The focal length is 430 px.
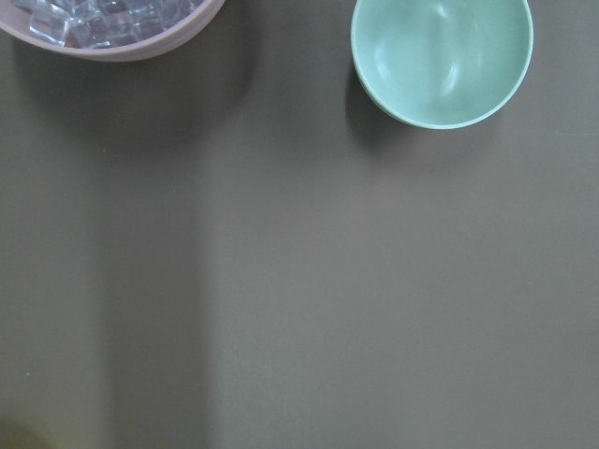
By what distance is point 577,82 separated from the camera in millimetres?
380

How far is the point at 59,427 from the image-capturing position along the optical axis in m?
0.371

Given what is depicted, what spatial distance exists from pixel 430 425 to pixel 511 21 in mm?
344

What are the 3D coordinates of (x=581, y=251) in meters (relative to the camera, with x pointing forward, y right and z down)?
(0.388, 0.252, 0.025)

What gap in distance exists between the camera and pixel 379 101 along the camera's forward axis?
317 millimetres

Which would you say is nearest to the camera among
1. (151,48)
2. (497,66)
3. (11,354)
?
(151,48)

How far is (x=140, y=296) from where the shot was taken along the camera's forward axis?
14.55 inches

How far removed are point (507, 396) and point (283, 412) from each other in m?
0.203

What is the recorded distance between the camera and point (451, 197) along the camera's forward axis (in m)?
0.379

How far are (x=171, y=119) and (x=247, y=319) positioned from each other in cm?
18.2

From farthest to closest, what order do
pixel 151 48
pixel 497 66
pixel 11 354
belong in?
1. pixel 11 354
2. pixel 497 66
3. pixel 151 48

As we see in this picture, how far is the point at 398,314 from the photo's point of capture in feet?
1.253

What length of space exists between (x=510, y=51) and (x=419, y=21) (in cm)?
7.8

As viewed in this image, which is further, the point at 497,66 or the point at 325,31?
the point at 325,31

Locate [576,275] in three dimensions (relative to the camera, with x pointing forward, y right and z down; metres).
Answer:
(0.389, 0.248, 0.047)

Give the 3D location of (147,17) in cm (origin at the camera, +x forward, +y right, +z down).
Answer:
(30.9, -11.0, -14.7)

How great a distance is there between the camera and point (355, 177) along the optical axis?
37.4 cm

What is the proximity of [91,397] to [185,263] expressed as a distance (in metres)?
0.142

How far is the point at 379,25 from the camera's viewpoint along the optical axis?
1.162 feet

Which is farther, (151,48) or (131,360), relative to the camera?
(131,360)

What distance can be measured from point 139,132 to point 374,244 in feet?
0.726

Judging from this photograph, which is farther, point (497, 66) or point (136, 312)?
point (136, 312)

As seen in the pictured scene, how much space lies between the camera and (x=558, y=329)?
1.280 ft
